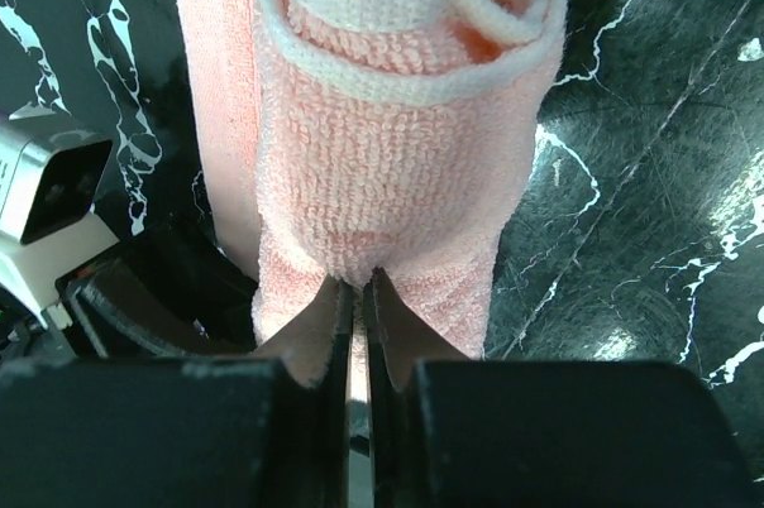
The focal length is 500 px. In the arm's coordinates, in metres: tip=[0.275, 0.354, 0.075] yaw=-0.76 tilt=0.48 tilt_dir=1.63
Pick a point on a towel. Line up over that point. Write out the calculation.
Towel: pixel (388, 84)
Where the gripper would land: (416, 179)
Error right in the picture ≈ 0.013 m (as if seen from straight overhead; perspective puts the point's pixel left of the landing spot)
Error up in the picture ≈ 0.063 m
Picture right, in the arm's axes = (cos(yaw), sin(yaw)) = (cos(-0.76), sin(-0.76)) = (0.725, -0.689)
Picture up, in the arm's axes = (-sin(yaw), cos(yaw)) = (0.689, 0.725)
Move = error right · picture right + error up · picture up = 0.013 · (0.725, -0.689) + 0.063 · (0.689, 0.725) = (0.053, 0.037) m
Goal = tip + move = (0.275, 0.354) + (0.053, 0.037) = (0.328, 0.391) m
Length of the move = √(0.053² + 0.037²) = 0.065 m
Lined up already (within 0.02 m)? 0.065 ≥ 0.02, so no
